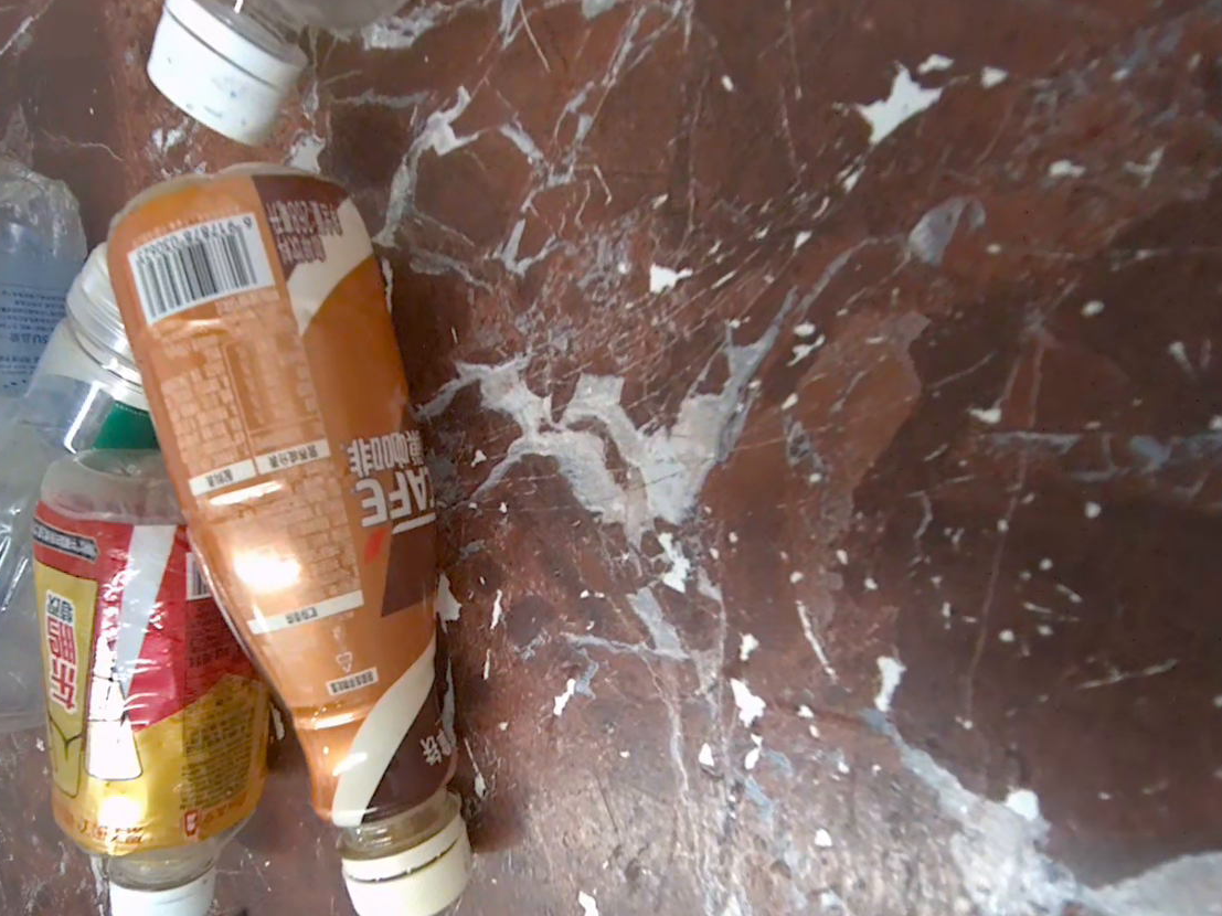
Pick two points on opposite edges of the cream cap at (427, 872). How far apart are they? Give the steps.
Actual size: about 3.1 cm
Opposite edges: (351, 903), (470, 855)
Apparent size = sqrt((470 - 351)^2 + (903 - 855)^2) = 128 px
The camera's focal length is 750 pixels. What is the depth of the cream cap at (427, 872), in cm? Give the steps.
Distance = focal length * actual size / apparent size = 750 * 3.1 / 128 = 18.2 cm
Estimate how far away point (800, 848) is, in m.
0.16
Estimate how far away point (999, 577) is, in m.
0.13
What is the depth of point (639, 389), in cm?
16.7
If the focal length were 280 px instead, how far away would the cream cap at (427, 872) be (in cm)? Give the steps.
Distance = focal length * actual size / apparent size = 280 * 3.1 / 128 = 6.8 cm
